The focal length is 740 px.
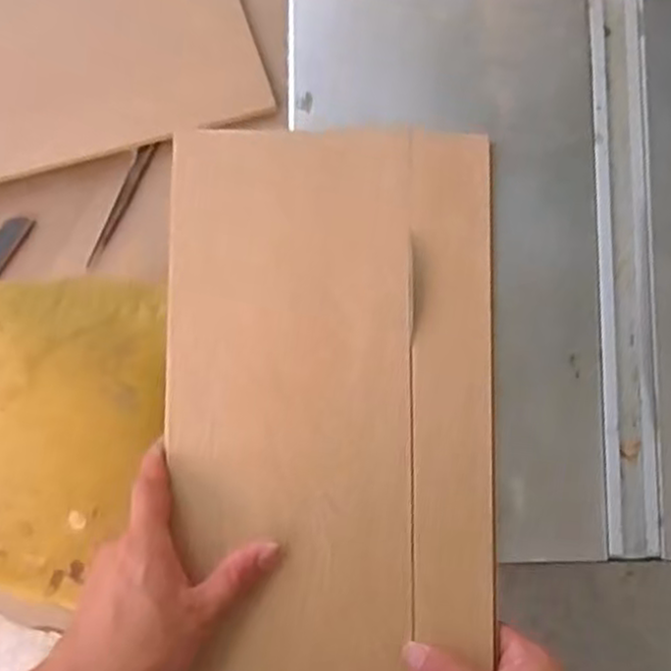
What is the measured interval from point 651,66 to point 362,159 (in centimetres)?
22.0

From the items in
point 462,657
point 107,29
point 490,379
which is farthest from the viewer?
point 107,29

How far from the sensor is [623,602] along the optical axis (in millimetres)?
695

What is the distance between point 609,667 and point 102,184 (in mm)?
736

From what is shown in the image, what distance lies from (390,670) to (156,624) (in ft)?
0.472

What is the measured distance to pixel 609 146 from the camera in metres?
0.524

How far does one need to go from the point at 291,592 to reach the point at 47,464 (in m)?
0.190

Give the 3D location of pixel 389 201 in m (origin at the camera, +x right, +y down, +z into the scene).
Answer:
(0.038, -0.084, 0.505)

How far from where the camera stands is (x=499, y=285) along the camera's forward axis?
493 millimetres

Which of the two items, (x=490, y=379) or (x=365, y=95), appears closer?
(x=490, y=379)

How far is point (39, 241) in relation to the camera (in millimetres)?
841

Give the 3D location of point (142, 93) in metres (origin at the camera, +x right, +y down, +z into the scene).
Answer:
(-0.205, -0.255, 0.899)

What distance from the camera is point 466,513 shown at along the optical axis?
0.454 metres

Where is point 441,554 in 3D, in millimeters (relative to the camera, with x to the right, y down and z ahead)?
(68, 140, 449)

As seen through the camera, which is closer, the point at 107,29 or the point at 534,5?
the point at 534,5

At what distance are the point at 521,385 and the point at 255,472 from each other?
182 mm

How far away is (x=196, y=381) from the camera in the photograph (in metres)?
0.486

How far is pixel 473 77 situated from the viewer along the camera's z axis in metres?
0.531

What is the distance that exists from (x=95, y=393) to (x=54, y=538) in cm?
10.4

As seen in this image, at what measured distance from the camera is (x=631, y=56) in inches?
21.33

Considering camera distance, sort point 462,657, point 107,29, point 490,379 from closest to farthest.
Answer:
point 462,657 < point 490,379 < point 107,29

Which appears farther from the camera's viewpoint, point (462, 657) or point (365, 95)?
point (365, 95)

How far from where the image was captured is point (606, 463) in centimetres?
46.6
